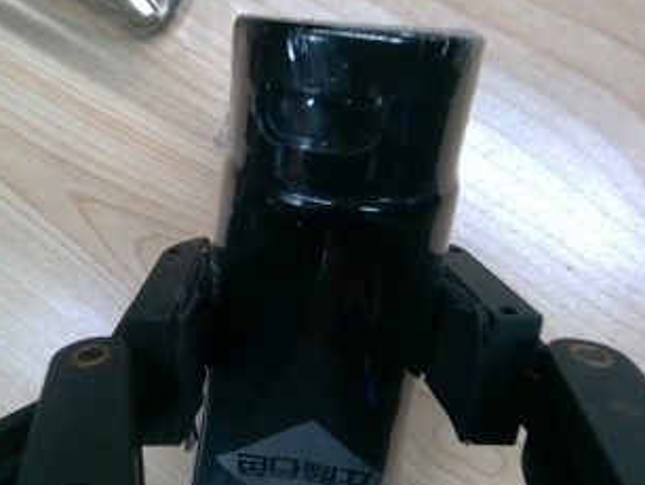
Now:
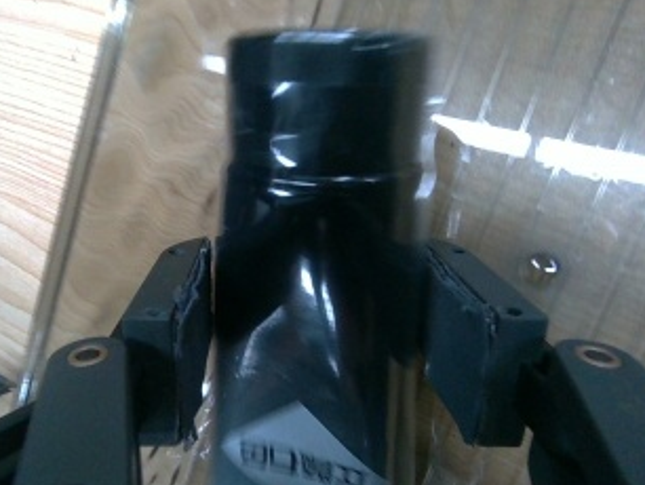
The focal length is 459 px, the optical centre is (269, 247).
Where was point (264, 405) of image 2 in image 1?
moved
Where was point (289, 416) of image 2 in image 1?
moved
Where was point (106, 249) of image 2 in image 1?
out of view
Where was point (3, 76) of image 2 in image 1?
out of view
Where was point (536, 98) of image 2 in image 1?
out of view
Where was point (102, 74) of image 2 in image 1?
out of view
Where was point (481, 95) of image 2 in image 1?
out of view
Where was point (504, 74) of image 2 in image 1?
out of view
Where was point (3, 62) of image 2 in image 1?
out of view
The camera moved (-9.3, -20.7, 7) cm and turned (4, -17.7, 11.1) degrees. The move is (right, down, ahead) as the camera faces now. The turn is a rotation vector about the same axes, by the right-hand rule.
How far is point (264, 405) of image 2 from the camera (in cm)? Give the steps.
In image 1: it moved, so can't triangulate
Estimated depth ≈ 8.3 cm
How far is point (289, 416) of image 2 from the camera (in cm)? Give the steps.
In image 1: it moved, so can't triangulate
Estimated depth ≈ 8.2 cm
